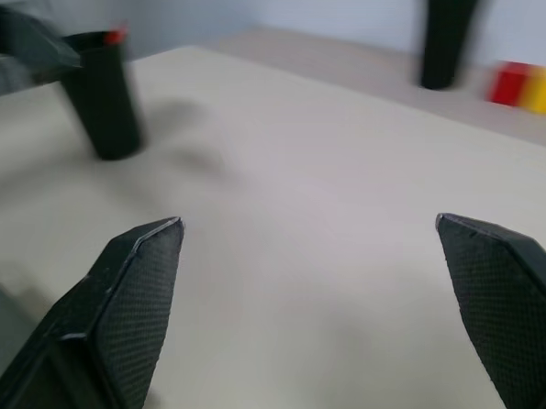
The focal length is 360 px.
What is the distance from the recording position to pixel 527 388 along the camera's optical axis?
6.3cm

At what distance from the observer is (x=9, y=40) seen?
0.205m

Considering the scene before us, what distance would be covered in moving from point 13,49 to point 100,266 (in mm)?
205

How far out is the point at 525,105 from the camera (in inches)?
16.73

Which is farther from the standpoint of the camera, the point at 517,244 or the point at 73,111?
the point at 73,111

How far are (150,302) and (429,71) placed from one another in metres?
0.512

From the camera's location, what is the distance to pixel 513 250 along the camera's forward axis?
0.229 ft

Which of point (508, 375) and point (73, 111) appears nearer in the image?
point (508, 375)

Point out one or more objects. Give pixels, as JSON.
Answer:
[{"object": "cup", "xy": [102, 93]}]

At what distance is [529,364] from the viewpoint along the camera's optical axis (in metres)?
0.063

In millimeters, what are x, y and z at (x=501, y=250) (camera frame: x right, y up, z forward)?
(46, -9, 72)

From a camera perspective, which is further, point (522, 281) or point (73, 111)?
point (73, 111)

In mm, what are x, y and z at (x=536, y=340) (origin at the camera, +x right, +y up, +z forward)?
(46, -24, 62)

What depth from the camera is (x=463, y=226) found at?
0.286 ft

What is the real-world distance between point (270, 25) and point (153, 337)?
857 millimetres

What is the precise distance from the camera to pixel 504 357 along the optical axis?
0.229ft

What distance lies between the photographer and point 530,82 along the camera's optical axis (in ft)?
1.357
